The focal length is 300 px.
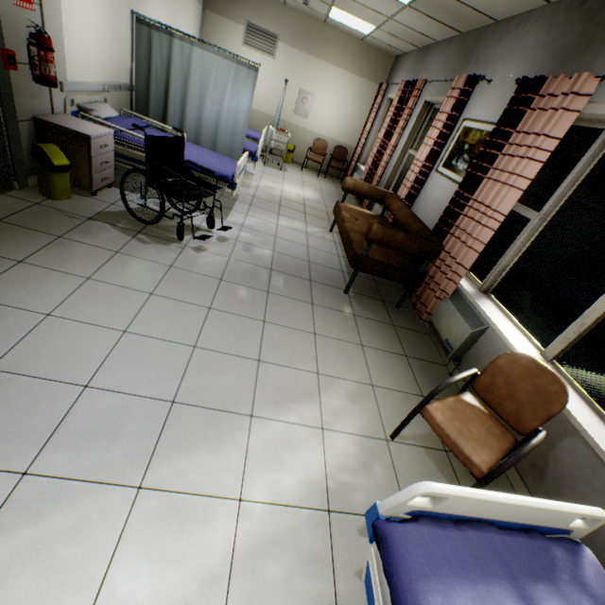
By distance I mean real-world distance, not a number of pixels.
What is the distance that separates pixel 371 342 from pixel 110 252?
2.70 meters

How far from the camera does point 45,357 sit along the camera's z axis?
1.86m

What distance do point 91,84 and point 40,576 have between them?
5.00m

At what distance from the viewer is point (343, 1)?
5418mm

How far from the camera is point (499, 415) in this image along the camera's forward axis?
2035 millimetres

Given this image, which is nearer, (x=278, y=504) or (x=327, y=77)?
(x=278, y=504)

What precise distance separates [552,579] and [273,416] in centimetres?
149

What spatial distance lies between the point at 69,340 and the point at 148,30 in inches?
190

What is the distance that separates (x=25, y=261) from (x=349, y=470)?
116 inches

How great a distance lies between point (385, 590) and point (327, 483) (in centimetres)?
75

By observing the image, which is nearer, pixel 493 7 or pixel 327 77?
pixel 493 7

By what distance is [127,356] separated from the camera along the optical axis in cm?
205

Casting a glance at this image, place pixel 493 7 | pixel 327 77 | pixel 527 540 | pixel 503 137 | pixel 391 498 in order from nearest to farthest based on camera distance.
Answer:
pixel 391 498 → pixel 527 540 → pixel 503 137 → pixel 493 7 → pixel 327 77

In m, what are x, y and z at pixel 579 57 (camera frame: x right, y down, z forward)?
(2.41, -2.14, 2.63)

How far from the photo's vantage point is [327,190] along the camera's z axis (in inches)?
311

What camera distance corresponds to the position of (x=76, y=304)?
2.26 metres

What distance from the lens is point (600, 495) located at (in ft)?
5.75

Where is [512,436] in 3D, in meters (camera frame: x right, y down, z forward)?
(1.39, 0.88, 1.99)

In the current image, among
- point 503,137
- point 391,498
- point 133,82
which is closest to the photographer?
point 391,498

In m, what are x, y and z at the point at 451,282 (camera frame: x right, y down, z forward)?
(1.62, -0.22, 3.30)

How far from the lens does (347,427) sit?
2.17 m

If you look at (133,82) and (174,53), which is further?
(133,82)

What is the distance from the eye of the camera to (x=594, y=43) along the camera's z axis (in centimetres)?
253
